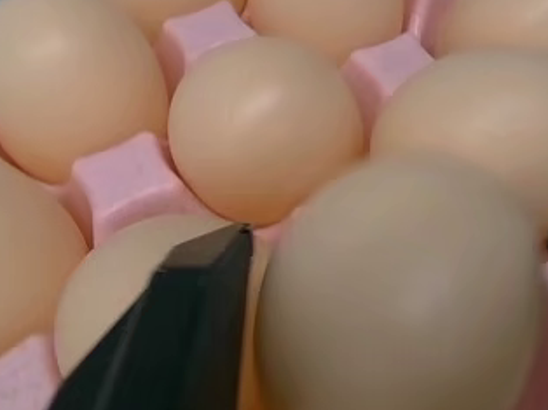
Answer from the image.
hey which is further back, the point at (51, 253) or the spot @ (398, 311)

The point at (51, 253), by depth.

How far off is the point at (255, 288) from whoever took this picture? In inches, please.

4.5 in or so.

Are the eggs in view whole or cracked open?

The eggs in view look whole.

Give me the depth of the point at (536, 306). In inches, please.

About 3.6 in.

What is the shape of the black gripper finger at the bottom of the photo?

It is an angular wedge that narrows toward its tip.

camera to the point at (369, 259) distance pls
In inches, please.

Roughly 3.4 in.

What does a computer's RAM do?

RAM temporarily holds the data and programs that the computer is currently using.

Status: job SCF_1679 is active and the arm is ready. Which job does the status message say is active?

The active job is SCF_1679.

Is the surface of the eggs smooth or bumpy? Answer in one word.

Smooth

